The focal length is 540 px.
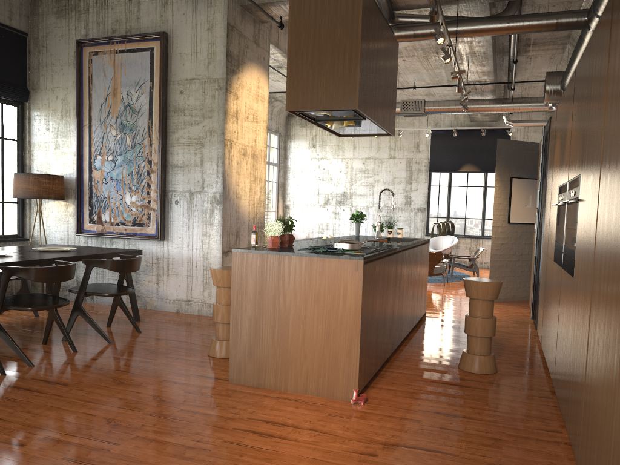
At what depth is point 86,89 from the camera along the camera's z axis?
8.55 m

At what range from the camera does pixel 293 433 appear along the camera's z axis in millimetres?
3933

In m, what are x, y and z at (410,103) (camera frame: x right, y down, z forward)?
(2.56, -3.71, 13.63)

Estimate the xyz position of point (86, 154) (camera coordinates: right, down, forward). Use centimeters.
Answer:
(-360, -153, 863)

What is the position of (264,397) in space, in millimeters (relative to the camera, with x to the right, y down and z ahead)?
(-393, 1286, 4673)

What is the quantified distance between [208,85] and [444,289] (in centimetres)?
685

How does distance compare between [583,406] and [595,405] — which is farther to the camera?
[583,406]

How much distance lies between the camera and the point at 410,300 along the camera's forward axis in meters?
7.10

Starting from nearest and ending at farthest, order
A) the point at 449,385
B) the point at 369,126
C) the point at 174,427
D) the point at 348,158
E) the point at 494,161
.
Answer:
the point at 174,427 < the point at 449,385 < the point at 369,126 < the point at 494,161 < the point at 348,158

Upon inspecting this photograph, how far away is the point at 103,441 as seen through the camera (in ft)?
12.1

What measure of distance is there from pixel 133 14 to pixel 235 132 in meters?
2.43

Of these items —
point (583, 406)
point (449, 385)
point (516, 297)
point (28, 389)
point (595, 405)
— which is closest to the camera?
point (595, 405)

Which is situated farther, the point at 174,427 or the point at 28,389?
the point at 28,389

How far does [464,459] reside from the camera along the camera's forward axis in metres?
3.61

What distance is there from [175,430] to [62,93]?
6.96 metres

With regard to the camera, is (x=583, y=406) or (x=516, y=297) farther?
(x=516, y=297)

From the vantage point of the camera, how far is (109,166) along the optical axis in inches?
334

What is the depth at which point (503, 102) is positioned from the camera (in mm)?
12945

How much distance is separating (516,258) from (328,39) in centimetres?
739

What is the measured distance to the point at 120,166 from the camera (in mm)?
8416

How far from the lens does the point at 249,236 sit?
8.78 m

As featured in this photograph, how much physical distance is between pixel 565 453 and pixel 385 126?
11.3 ft

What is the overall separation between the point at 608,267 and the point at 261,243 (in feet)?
22.6
